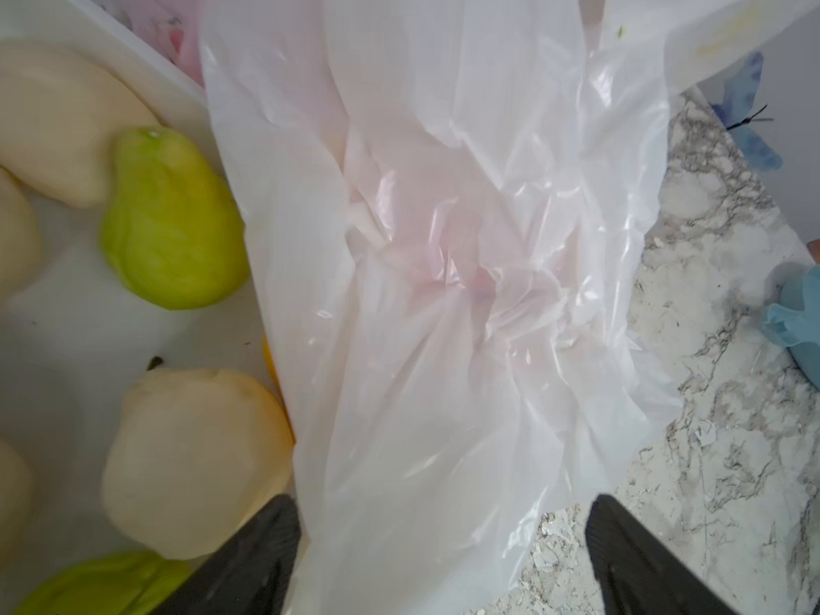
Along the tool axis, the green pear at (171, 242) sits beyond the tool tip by 9 cm.
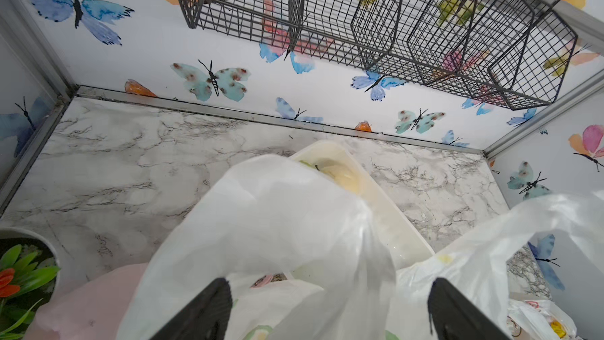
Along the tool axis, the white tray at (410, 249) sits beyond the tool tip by 29 cm.
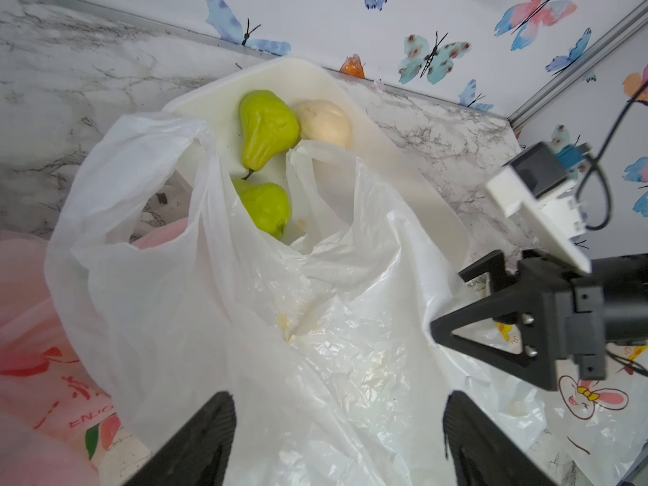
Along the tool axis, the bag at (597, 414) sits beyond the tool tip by 15 cm.
